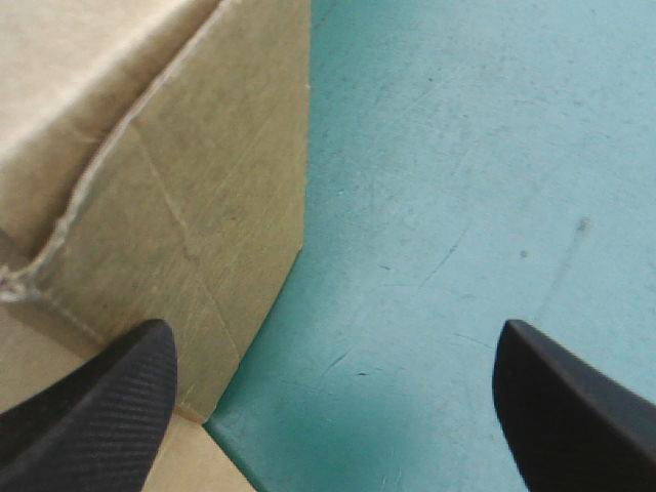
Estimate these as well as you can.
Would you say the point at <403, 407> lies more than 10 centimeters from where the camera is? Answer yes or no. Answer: yes
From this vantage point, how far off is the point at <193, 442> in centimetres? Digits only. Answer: 24
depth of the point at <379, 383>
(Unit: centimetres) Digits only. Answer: 25
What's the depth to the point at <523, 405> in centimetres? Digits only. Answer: 11
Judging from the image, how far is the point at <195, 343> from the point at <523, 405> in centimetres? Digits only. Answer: 11
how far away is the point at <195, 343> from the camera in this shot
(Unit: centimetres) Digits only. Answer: 17
